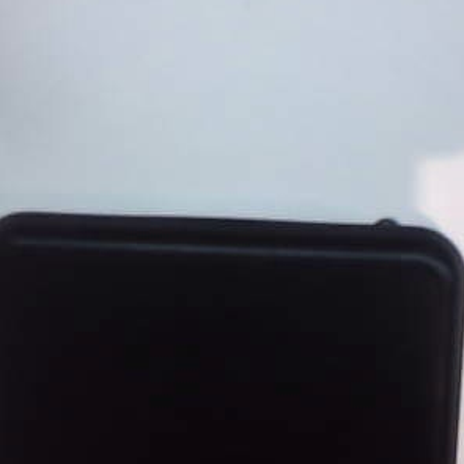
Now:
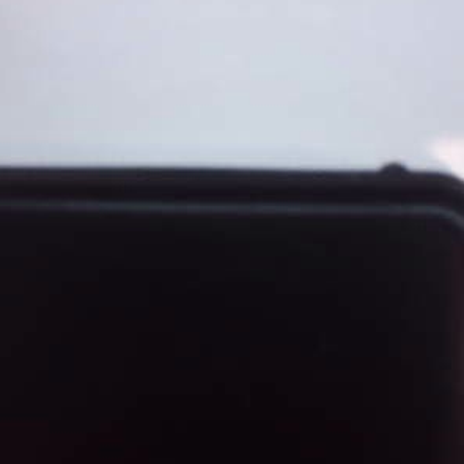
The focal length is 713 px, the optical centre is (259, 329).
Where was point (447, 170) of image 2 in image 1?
[429, 224]
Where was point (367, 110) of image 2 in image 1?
[365, 179]
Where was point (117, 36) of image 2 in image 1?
[170, 117]
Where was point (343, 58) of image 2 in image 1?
[347, 138]
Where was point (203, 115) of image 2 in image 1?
[236, 179]
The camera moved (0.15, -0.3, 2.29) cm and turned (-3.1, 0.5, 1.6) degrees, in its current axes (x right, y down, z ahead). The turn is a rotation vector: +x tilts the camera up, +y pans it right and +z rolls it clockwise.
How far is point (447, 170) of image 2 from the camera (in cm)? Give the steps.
In image 1: (429, 224)
Lens distortion: small
With the camera's turn undone = (429, 224) rotated by (3.1, -0.5, -1.6) degrees = (420, 180)
Shift in x = 420 - 447 = -27 px
Pixels from centre = 420 - 259 = 161 px
Depth = (focal length * move right - pixels from centre * move ahead) / shift = (713 * 0.15 - 161 * 2.29) / (-27) = (106.95 - 368.69) / (-27) = -261.74 / (-27) = 9.7 cm
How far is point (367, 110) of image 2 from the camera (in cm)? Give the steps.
In image 1: (365, 179)
Lens distortion: small
With the camera's turn undone = (365, 179) rotated by (3.1, -0.5, -1.6) degrees = (355, 136)
Shift in y = 136 - 110 = 26 px
Pixels from centre = 136 - 329 = -193 px
Depth = (focal length * move down - pixels from centre * move ahead) / shift = (713 * (-0.3) - (-193) * 2.29) / 26 = (-213.9 - (-441.97)) / 26 = 228.07 / 26 = 8.8 cm
